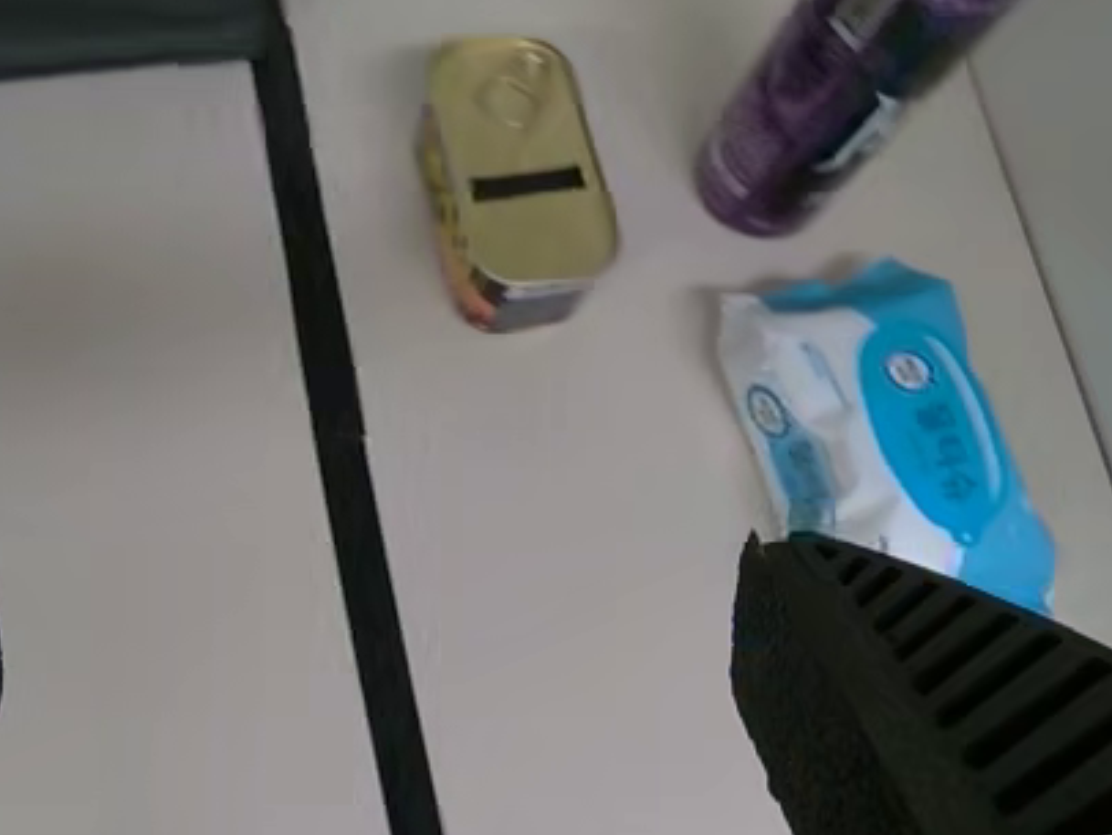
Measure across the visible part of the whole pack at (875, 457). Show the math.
True size ≈ 8.3 cm
Endpoints: (768, 493), (995, 419)
Apparent size = √((995 - 768)² + (493 - 419)²) = 239 px
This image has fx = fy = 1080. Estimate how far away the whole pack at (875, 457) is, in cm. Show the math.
Depth = focal length · true size / apparent size = 1080 · 8.3 / 239 = 37.5 cm
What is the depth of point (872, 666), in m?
0.089
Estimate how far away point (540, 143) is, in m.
0.395
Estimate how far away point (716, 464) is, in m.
0.422
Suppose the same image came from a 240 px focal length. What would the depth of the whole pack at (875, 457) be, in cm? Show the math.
Depth = focal length · true size / apparent size = 240 · 8.3 / 239 = 8.3 cm
